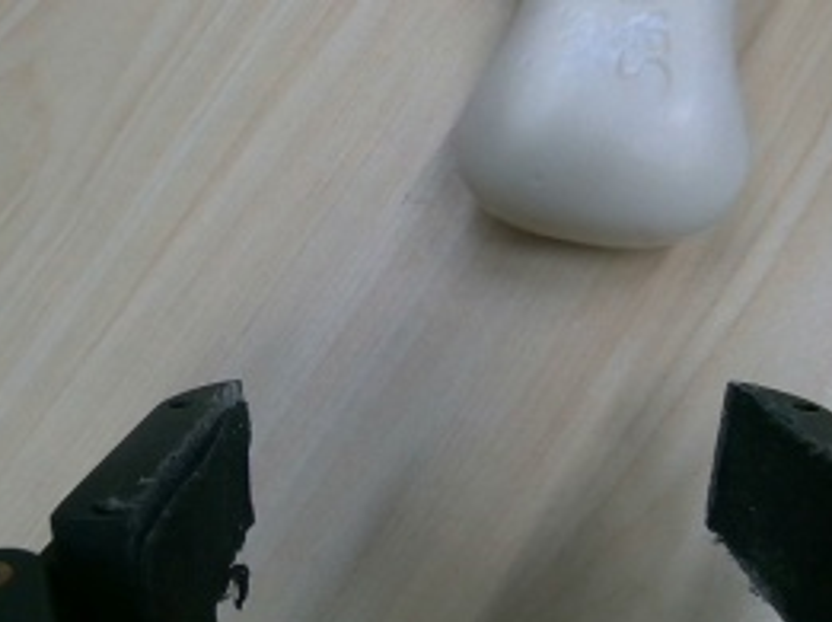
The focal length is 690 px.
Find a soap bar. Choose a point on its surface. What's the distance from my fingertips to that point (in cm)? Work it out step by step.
Where the fingertips would meet: at (480, 429), depth ≈ 11.4 cm
Soap bar: at (600, 141), depth ≈ 11.4 cm
Forward = object depth − fingertip depth = 11.4 − 11.4 = 0.0 cm
Right of the fingertips ≈ 2.0 cm
Down from the fingertips ≈ -4.7 cm
Total distance = √(forward² + right² + down²) = √(0.0² + 2.0² + (-4.7)²) = 5.1 cm
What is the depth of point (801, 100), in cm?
14.2
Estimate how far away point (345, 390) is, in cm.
14.1
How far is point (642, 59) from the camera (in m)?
0.114
